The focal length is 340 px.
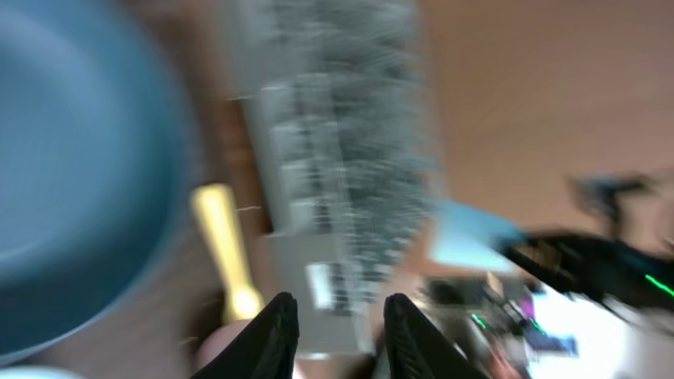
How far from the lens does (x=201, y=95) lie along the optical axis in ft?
1.074

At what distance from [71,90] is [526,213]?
89.3 cm

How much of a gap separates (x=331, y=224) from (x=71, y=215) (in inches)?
8.32

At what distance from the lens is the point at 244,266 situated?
13.76 inches

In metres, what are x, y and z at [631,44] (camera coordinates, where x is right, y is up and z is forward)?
(0.579, 0.290, 0.673)

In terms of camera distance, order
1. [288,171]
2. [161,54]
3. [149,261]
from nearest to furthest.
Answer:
[149,261]
[161,54]
[288,171]

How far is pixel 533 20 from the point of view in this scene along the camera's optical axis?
729mm

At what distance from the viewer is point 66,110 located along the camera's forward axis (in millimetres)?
222

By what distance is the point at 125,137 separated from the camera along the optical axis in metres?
0.245

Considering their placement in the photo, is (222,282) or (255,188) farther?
(255,188)

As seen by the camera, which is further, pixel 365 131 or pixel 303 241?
pixel 365 131

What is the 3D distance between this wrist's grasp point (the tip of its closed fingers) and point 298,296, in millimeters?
306

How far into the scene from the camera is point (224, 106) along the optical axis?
0.353m

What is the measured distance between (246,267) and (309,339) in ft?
0.393

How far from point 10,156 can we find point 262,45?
21.2 centimetres

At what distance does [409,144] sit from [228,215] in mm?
453

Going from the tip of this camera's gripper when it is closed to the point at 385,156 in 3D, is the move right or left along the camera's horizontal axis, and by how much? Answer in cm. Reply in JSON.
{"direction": "right", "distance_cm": 8.3}

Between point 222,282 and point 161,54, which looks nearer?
point 161,54

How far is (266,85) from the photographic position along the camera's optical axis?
33.4 cm

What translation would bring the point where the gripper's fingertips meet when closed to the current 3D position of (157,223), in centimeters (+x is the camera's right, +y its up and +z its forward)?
(-12.6, 1.1, 14.2)

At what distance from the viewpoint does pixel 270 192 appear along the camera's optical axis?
0.368 meters

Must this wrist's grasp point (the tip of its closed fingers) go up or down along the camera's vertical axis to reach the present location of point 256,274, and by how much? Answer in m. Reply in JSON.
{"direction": "down", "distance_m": 0.056}

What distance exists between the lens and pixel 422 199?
0.719 meters

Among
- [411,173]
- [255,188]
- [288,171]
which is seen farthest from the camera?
[411,173]

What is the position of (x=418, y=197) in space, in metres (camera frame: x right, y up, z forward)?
(0.162, -0.014, 0.705)

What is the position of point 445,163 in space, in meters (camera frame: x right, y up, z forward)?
(0.276, 0.070, 0.892)

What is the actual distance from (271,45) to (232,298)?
24.5cm
